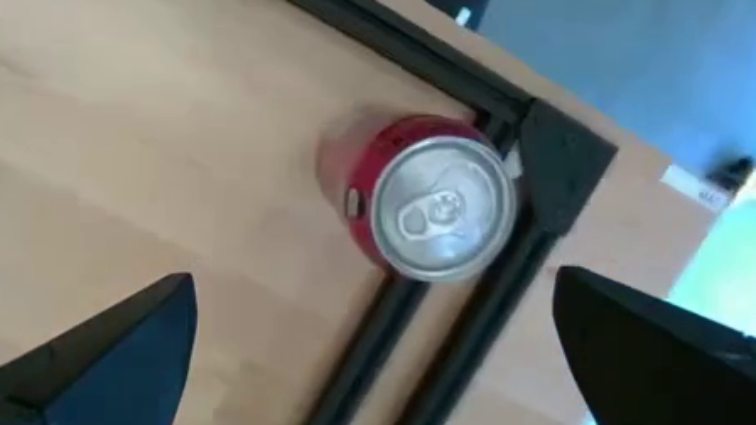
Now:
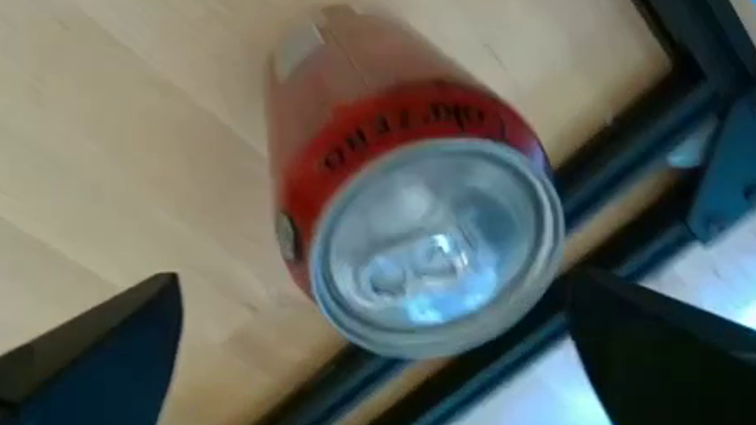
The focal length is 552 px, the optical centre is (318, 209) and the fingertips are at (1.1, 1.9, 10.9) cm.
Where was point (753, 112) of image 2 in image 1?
[538, 127]
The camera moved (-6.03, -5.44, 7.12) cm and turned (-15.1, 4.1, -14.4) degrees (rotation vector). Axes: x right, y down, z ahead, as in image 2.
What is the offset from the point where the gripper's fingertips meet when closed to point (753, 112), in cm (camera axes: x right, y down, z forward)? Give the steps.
In image 1: (538, 127)
Lens distortion: small
Corrected for the turn = (538, 127) rotated by (15.1, -4.1, 14.4) degrees = (538, 31)
Disparity in x = 538 - 753 = -215 px
Pixels from centre = 538 - 318 = 220 px
Depth = (focal length * move right - pixels from centre * move ahead) / disparity = (552 * (-6.03) - 220 * 7.12) / (-215) = (-3328.56 - 1566.4) / (-215) = -4894.96 / (-215) = 22.8 cm
Right of the camera ~ 18.2 cm
Down from the camera ~ -4.1 cm
From the fingertips = (right, down, depth) - fingertips = (18.2, -4.1, 22.8) - (1.1, 1.9, 10.9) = (17.1, -6.0, 11.9) cm
Is that point where the fingertips would close? no
